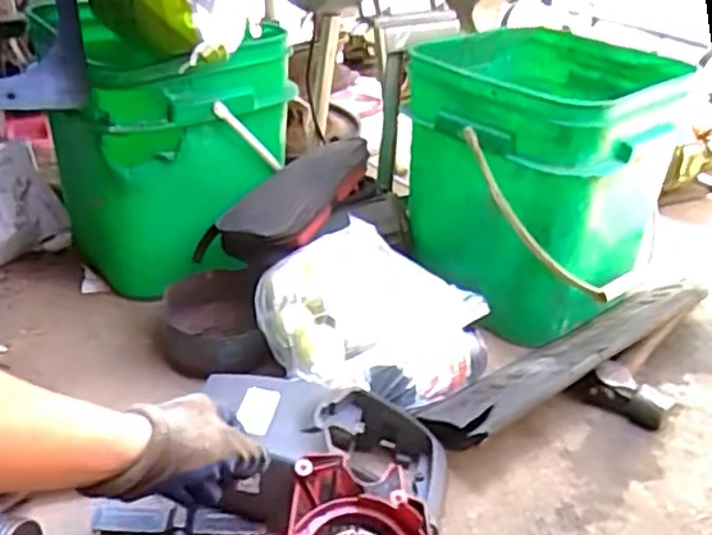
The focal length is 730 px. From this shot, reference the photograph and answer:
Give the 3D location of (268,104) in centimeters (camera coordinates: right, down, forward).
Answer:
(-10.3, -19.1, 84.8)

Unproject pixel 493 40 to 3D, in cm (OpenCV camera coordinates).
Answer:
(16.8, -27.8, 88.4)

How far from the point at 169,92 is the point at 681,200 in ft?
3.377

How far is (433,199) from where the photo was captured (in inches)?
33.78

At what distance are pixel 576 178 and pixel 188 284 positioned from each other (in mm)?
458

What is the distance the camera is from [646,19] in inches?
59.25

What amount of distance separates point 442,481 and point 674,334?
38.1 centimetres

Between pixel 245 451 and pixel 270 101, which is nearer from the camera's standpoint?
pixel 245 451

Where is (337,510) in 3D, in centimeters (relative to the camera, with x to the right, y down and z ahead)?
(-1.5, 19.8, 59.3)

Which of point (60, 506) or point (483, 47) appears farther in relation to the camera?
point (483, 47)

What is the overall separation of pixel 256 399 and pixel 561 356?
0.327 m

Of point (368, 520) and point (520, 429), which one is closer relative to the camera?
point (368, 520)

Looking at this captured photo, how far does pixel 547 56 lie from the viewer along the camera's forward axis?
89.7 cm

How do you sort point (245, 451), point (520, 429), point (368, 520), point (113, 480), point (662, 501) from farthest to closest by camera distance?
1. point (520, 429)
2. point (662, 501)
3. point (368, 520)
4. point (245, 451)
5. point (113, 480)

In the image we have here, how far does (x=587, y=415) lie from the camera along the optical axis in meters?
0.776

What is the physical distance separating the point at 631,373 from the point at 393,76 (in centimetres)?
45.5

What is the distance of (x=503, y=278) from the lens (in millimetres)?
844

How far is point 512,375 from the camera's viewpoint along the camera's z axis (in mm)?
768

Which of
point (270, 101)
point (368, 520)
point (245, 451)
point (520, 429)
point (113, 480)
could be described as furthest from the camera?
point (270, 101)

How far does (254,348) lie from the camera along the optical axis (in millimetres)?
799

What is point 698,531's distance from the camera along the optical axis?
65.2 cm

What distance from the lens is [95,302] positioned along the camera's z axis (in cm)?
92.9

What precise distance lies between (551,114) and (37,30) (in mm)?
594
